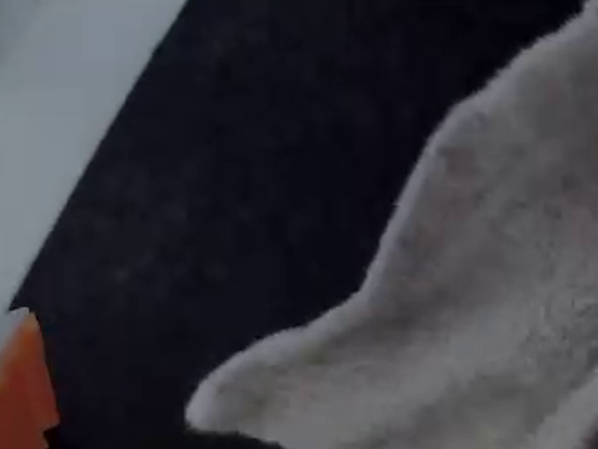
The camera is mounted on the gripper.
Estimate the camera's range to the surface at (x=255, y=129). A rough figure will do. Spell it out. Three hundred sixteen millimetres.
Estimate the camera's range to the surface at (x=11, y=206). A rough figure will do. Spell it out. Four hundred eighty-seven millimetres.
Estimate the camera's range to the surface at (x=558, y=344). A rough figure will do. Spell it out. One hundred eighty-six millimetres.
